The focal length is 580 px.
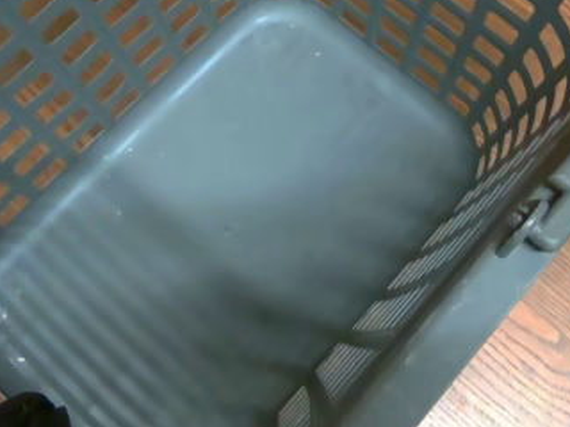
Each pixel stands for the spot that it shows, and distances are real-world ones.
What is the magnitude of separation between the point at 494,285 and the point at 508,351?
1.000 feet

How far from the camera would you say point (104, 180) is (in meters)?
0.453

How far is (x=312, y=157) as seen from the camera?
44.5 cm

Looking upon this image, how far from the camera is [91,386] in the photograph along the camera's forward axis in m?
0.418

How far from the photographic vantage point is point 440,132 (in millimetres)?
440

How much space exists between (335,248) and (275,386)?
108mm

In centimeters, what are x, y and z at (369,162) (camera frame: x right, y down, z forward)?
(6.6, -3.9, 44.0)

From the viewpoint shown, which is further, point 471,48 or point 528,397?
point 528,397

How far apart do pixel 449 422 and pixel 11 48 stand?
0.370 metres

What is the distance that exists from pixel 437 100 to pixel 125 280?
270 millimetres

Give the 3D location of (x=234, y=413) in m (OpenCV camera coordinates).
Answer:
(-0.034, 0.140, 0.406)

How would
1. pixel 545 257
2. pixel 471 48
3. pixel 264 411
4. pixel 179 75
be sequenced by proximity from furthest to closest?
pixel 179 75 → pixel 264 411 → pixel 471 48 → pixel 545 257

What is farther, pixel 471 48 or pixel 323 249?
pixel 323 249

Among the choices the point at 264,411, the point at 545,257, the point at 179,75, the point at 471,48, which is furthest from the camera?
the point at 179,75

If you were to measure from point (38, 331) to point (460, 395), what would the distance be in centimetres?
30.9

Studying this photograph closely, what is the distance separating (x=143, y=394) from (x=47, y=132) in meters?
0.190

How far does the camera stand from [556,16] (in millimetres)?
283

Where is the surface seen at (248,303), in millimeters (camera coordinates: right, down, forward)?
(-25, 65, 424)

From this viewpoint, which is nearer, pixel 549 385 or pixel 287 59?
pixel 549 385

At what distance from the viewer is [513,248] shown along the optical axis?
0.489 feet

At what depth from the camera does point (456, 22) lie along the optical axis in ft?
1.187

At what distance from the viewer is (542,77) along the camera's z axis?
0.340 metres

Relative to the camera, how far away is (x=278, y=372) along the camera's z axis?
1.344 feet
